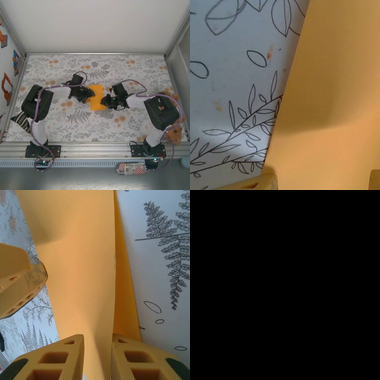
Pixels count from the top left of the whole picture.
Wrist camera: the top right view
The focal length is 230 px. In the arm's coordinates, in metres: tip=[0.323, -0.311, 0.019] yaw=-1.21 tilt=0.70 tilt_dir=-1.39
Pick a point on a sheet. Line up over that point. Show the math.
Sheet: pixel (367, 71)
Spot straight below the gripper: (307, 167)
Offset right in the picture ≈ 0.032 m
Offset up in the picture ≈ 0.036 m
Picture right, in the arm's axes = (cos(yaw), sin(yaw)) = (cos(-1.21), sin(-1.21)) = (0.353, -0.936)
Picture up, in the arm's axes = (-sin(yaw), cos(yaw)) = (0.936, 0.353)
Move = offset right · picture right + offset up · picture up = 0.032 · (0.353, -0.936) + 0.036 · (0.936, 0.353) = (0.045, -0.017) m
Target = tip + move = (0.323, -0.311) + (0.045, -0.017) = (0.368, -0.328) m
Length of the move = √(0.045² + (-0.017)²) = 0.048 m
Already lined up (within 0.02 m)? 0.048 ≥ 0.02, so no
